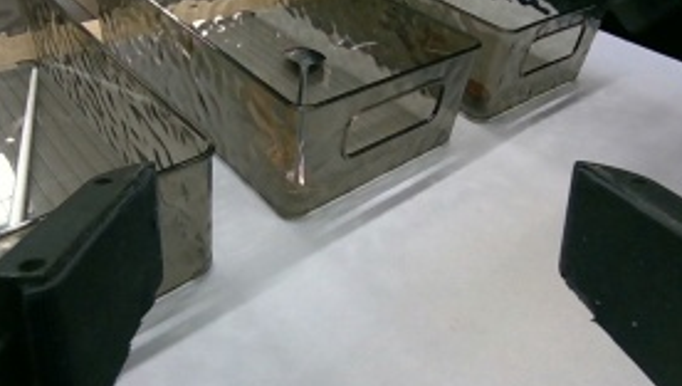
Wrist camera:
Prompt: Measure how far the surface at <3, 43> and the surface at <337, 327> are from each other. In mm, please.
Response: Around 322 millimeters, point to point.

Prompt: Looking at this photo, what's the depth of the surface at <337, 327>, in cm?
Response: About 26 centimeters from the camera.

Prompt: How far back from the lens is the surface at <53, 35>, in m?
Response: Looks like 0.34 meters.

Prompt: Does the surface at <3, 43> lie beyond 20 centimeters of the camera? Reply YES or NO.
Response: YES.

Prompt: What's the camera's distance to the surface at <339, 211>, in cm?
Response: Estimated at 32 centimeters.

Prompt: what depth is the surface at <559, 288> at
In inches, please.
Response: Maybe 12 inches.

